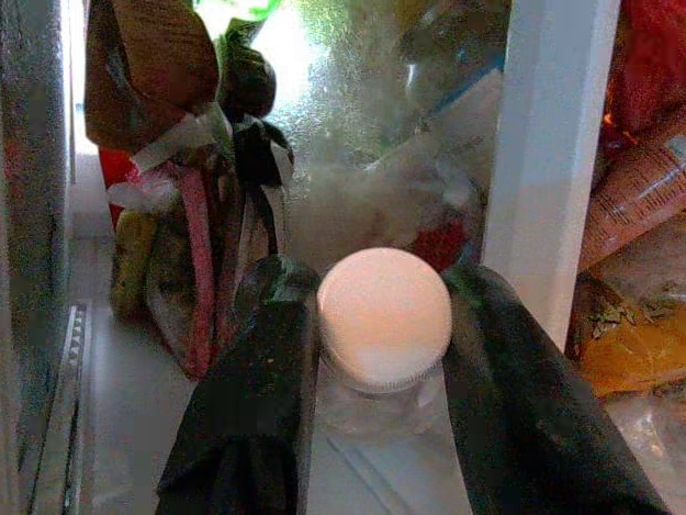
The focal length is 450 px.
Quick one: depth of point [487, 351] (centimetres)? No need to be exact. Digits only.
7

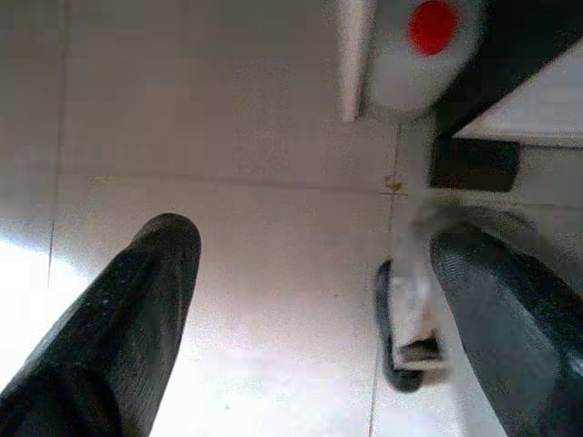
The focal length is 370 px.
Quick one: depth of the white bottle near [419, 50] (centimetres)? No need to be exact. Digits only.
32

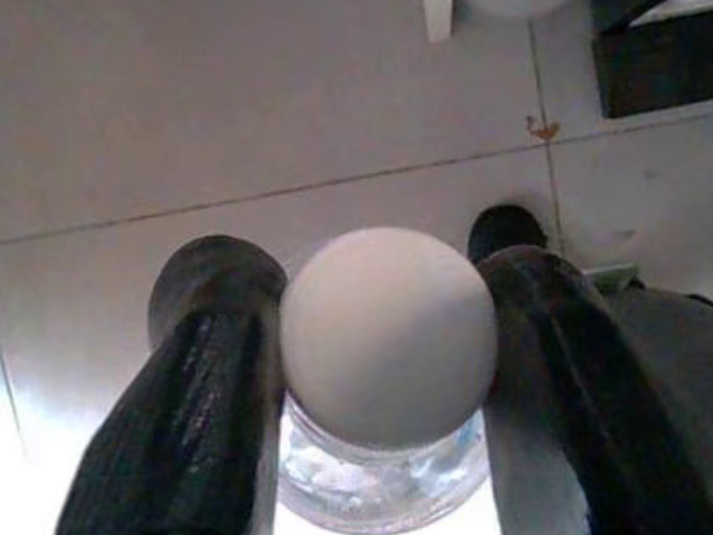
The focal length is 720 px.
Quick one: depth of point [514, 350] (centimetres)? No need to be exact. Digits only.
8

